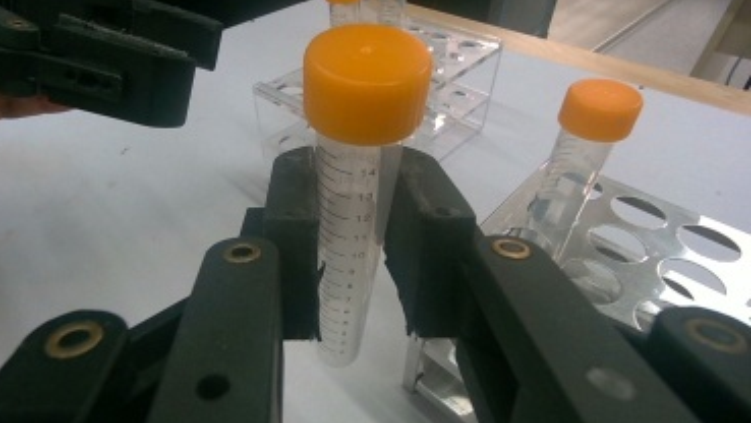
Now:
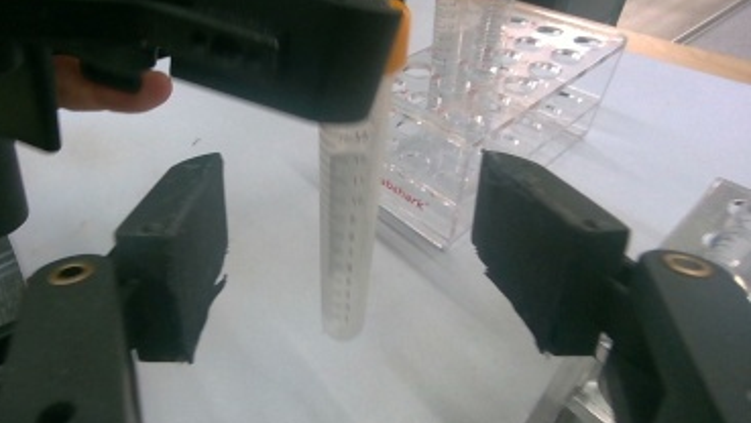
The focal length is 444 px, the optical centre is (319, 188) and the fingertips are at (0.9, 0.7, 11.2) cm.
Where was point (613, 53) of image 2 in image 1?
[491, 55]
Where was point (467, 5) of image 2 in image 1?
[357, 15]
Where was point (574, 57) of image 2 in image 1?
[459, 60]
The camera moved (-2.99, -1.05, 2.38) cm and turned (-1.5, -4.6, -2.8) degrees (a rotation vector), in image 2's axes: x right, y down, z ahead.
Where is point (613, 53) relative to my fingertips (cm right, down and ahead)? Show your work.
Same point in image 1: (491, 55)
Lens distortion: small
With the camera's turn undone = (491, 55) rotated by (1.5, 4.6, 2.8) degrees = (542, 47)
Shift in x = 542 - 613 = -71 px
Pixels from centre = 542 - 319 = 223 px
Depth = (focal length · move right - pixels from centre · move ahead) / shift = (444 · (-2.99) - 223 · 2.38) / (-71) = (-1327.56 - 530.74) / (-71) = -1858.3 / (-71) = 26.2 cm
Right of the camera ≈ 17.6 cm
Down from the camera ≈ -8.1 cm
From the fingertips = (right, down, depth) - fingertips = (17.6, -8.1, 26.2) - (0.9, 0.7, 11.2) = (16.7, -8.8, 15.0) cm
Between the fingers? no
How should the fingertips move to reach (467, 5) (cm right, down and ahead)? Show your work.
Same point in image 1: (357, 15)
Lens distortion: small
With the camera's turn undone = (357, 15) rotated by (1.5, 4.6, 2.8) degrees = (403, 2)
Shift in x = 403 - 467 = -64 px
Pixels from centre = 403 - 319 = 84 px
Depth = (focal length · move right - pixels from centre · move ahead) / shift = (444 · (-2.99) - 84 · 2.38) / (-64) = (-1327.56 - 199.92) / (-64) = -1527.48 / (-64) = 23.9 cm
Right of the camera ≈ 8.0 cm
Down from the camera ≈ -10.0 cm
From the fingertips = (right, down, depth) - fingertips = (8.0, -10.0, 23.9) - (0.9, 0.7, 11.2) = (7.1, -10.7, 12.7) cm
Between the fingers? no
